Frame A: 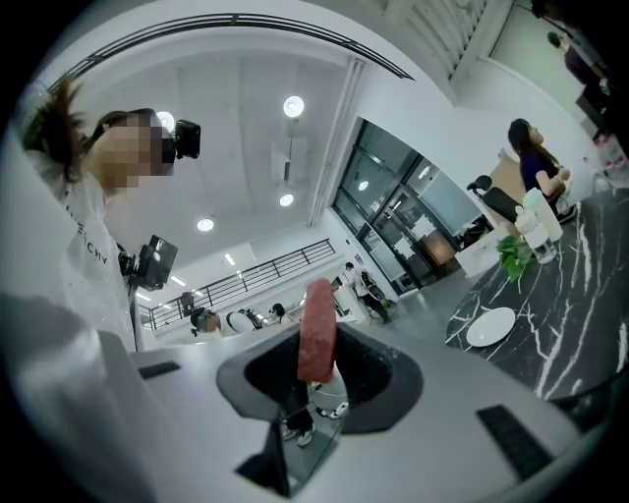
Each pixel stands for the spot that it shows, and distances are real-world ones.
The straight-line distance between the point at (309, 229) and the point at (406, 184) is 4.50 m.
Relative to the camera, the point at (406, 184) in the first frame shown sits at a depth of 3.26 m.
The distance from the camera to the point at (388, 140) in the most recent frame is 3.14 m.
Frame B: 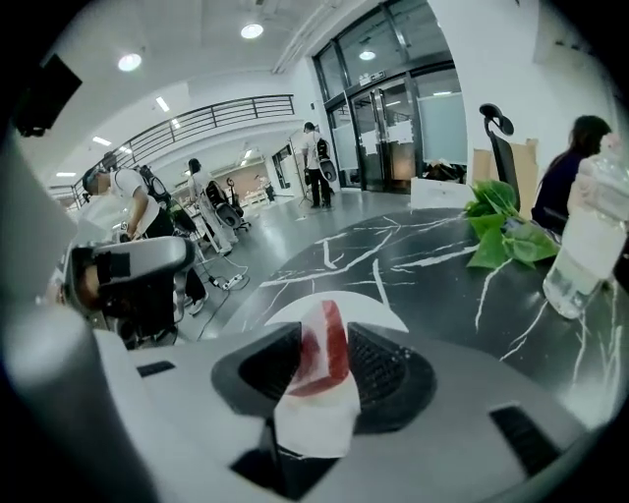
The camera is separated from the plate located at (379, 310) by 0.14 m.
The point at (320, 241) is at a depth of 0.32 m.
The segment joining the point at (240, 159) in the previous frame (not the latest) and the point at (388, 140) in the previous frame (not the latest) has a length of 4.38 m.
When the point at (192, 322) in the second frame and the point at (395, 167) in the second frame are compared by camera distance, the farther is the point at (395, 167) in the second frame.
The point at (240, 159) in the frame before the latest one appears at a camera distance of 4.04 m.
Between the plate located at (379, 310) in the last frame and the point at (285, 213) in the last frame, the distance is 3.70 m.
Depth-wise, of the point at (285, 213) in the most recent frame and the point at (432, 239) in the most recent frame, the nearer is the point at (432, 239) in the most recent frame.
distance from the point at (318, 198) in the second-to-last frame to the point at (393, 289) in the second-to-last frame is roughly 4.36 m
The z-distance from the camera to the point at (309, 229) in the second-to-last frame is 6.81 m.
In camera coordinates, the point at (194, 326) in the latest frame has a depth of 1.15 m.
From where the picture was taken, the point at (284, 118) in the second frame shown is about 3.66 m away.
